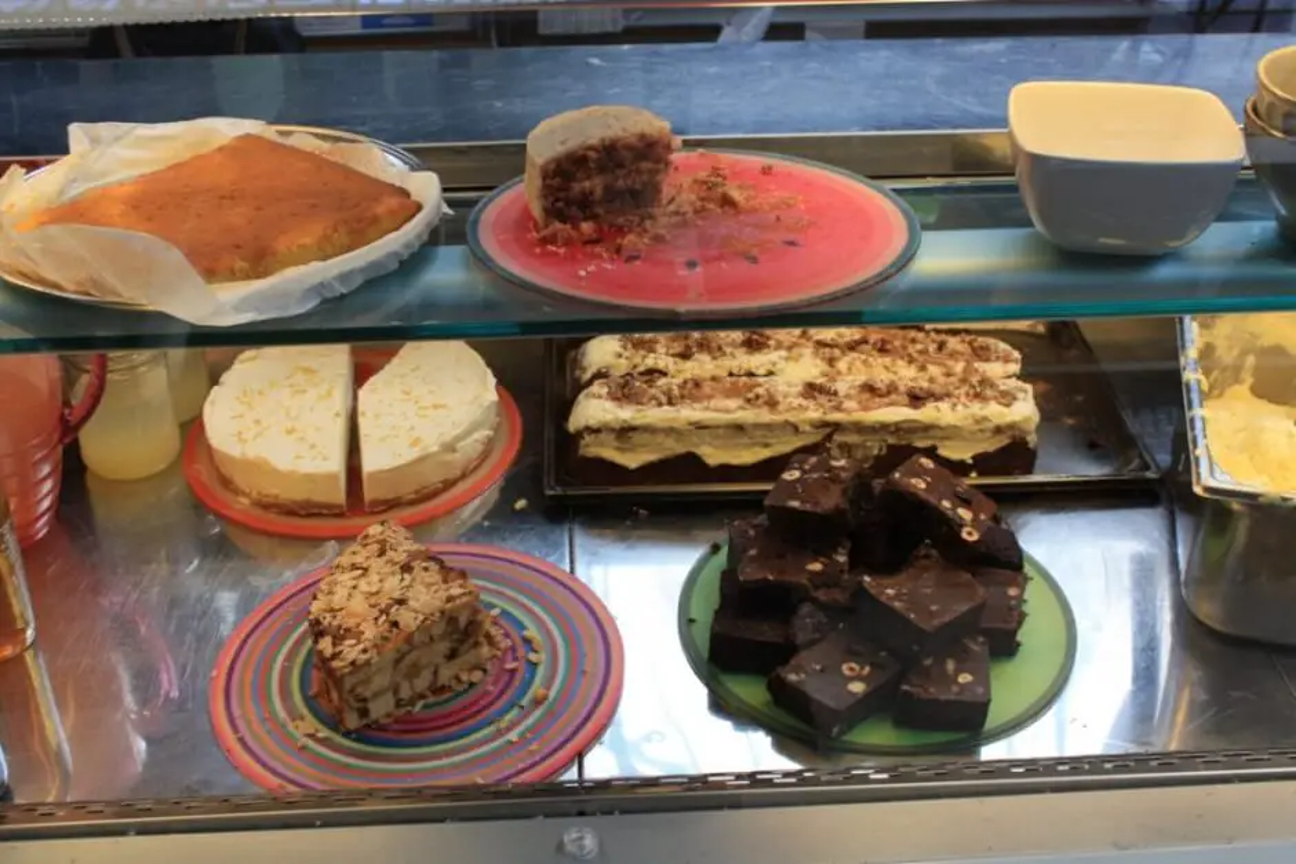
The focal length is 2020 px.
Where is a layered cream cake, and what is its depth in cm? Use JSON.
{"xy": [804, 398], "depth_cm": 141.1}
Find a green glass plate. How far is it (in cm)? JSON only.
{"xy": [878, 732], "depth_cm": 120.6}
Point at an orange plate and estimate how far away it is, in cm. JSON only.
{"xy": [355, 506], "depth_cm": 136.8}
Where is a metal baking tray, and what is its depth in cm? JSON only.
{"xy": [1045, 363], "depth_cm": 148.6}
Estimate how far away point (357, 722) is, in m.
1.205
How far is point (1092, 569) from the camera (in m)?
1.327
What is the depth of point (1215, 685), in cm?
124.3
